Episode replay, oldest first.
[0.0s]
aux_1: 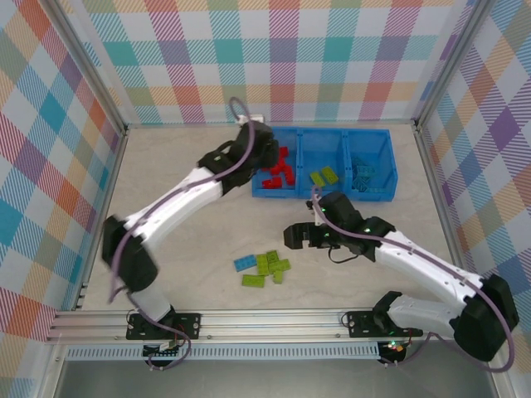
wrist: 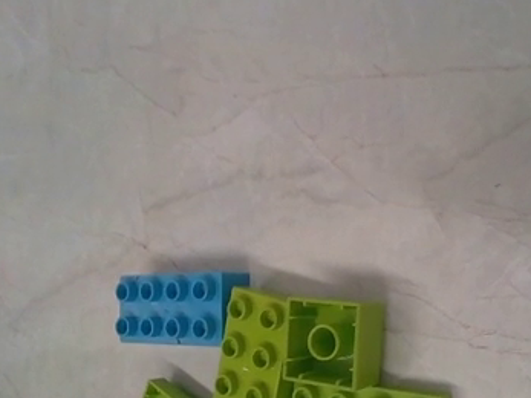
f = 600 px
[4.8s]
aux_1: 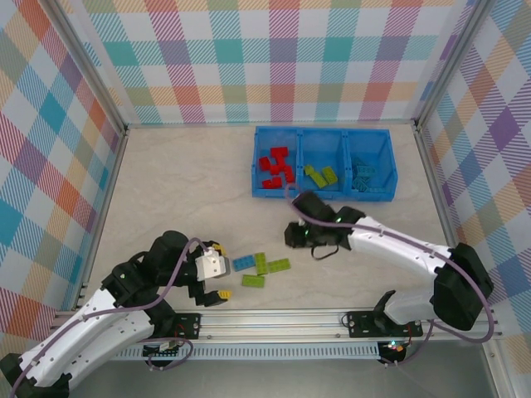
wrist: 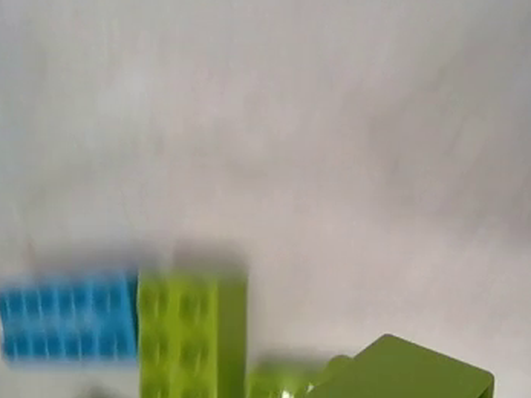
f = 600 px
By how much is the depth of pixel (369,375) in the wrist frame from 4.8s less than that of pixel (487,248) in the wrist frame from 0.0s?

0.121 m.

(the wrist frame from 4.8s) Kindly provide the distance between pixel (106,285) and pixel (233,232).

Approximately 0.048 m.

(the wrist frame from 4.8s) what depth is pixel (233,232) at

Approximately 0.211 m.

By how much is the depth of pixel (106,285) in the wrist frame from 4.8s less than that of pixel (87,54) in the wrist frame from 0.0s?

0.145 m.

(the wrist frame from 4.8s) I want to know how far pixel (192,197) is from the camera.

Approximately 0.218 m.

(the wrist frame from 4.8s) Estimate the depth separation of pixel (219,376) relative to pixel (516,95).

Approximately 0.028 m.

